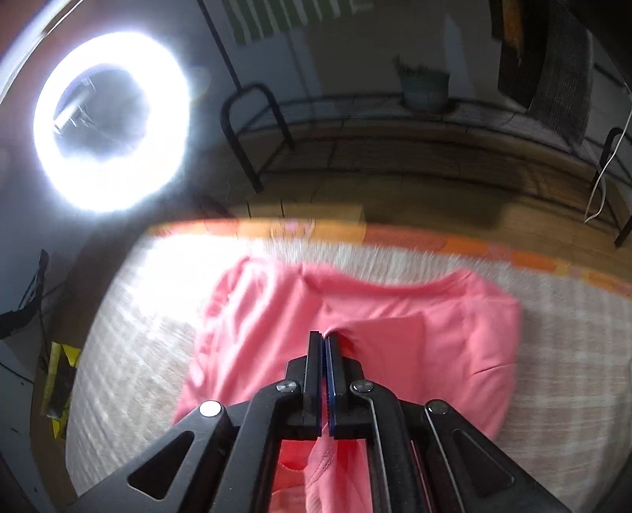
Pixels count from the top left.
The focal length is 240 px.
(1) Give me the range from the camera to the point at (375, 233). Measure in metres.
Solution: Approximately 0.217 m.
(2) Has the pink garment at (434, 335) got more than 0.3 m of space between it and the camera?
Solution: No.
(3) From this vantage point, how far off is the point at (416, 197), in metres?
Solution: Approximately 0.661 m.
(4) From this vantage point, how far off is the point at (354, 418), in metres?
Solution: Approximately 0.063 m.
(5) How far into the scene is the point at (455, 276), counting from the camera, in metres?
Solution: Approximately 0.163 m.
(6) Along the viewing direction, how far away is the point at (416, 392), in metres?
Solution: Approximately 0.117 m.
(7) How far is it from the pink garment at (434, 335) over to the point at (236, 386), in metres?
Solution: Approximately 0.144 m.
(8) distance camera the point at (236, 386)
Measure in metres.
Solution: Approximately 0.161 m.
